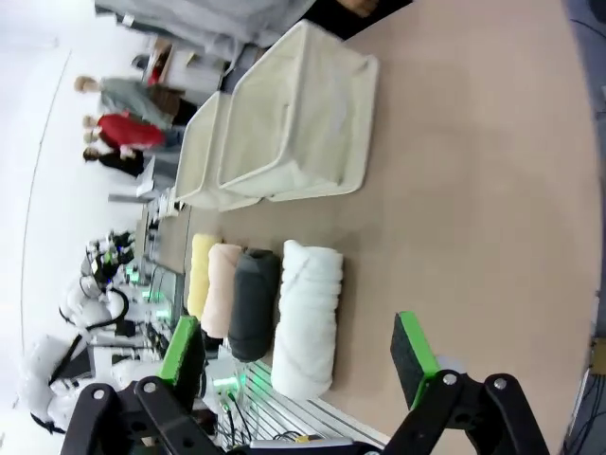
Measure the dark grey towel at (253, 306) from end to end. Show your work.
Actual size: about 20.4 cm
Opposite edges: (247, 361), (260, 251)
Apparent size = sqrt((260 - 247)^2 + (361 - 251)^2) = 111 px
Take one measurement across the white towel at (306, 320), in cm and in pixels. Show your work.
Actual size: about 7.4 cm
Opposite edges: (280, 318), (335, 323)
Apparent size = sqrt((335 - 280)^2 + (323 - 318)^2) = 55 px
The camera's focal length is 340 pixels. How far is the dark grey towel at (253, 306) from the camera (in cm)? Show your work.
Distance from the camera = focal length * actual size / apparent size = 340 * 20.4 / 111 = 62.5 cm
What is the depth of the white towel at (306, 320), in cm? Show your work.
Distance from the camera = focal length * actual size / apparent size = 340 * 7.4 / 55 = 45.7 cm
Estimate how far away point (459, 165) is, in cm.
34.2
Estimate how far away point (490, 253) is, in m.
0.30
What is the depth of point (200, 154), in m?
0.87
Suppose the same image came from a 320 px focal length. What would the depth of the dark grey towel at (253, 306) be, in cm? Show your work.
Distance from the camera = focal length * actual size / apparent size = 320 * 20.4 / 111 = 58.8 cm
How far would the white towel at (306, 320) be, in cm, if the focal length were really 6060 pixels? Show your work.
Distance from the camera = focal length * actual size / apparent size = 6060 * 7.4 / 55 = 815.3 cm
